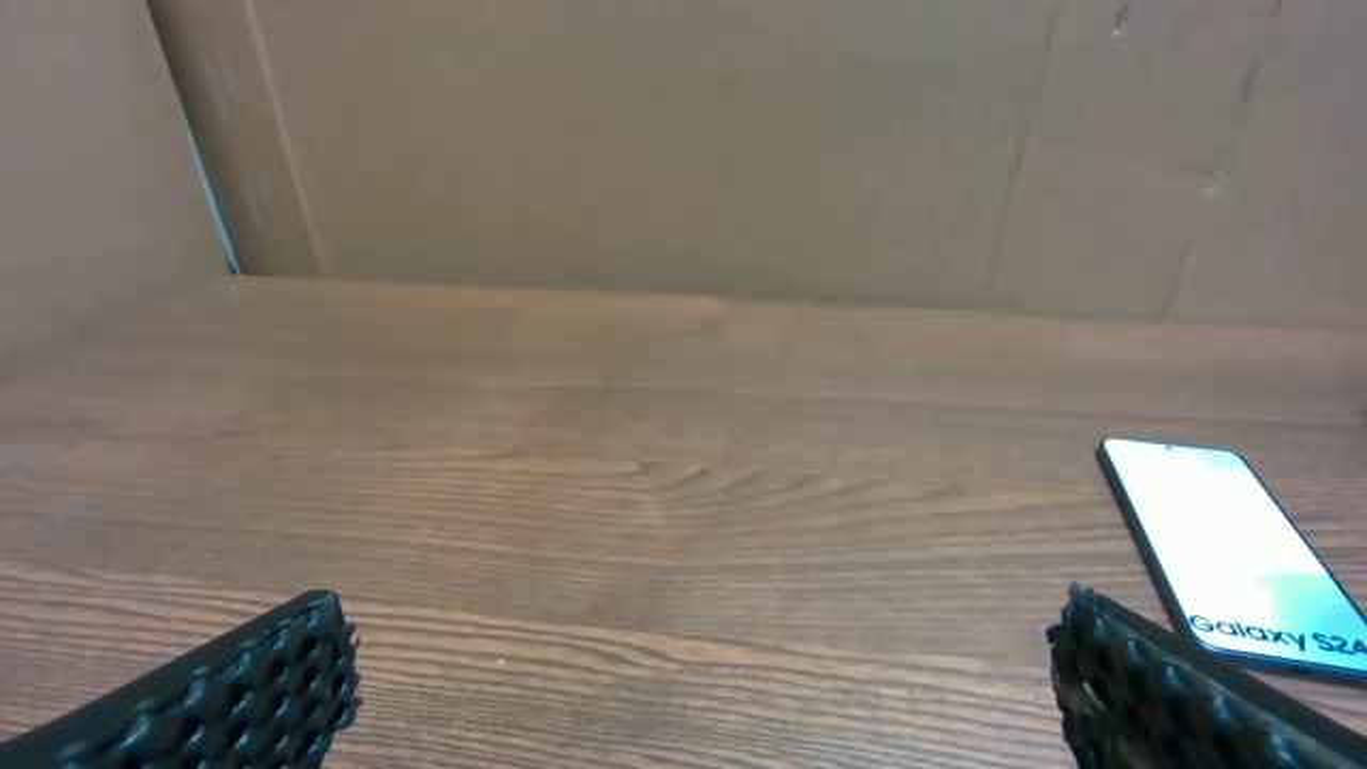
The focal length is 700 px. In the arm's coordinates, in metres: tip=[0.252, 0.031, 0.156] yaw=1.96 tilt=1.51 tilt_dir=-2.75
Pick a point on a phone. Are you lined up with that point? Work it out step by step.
Phone: at (1261, 605)
Where the gripper would land if lowered vertically: below the image
Gap right in the image ≈ 0.256 m
Gap up in the image ≈ 0.150 m
Image right, in the arm's axes = (cos(yaw), sin(yaw)) = (cos(1.96), sin(1.96)) = (-0.379, 0.925)
Image up, in the arm's axes = (-sin(yaw), cos(yaw)) = (-0.925, -0.379)
Move = gap right · image right + gap up · image up = 0.256 · (-0.379, 0.925) + 0.150 · (-0.925, -0.379) = (-0.236, 0.180) m
Target = tip + move = (0.252, 0.031) + (-0.236, 0.180) = (0.016, 0.211) m
Distance to move = √((-0.236)² + 0.180²) = 0.297 m
Lined up (within 0.02 m)? 0.297 ≥ 0.02, so no
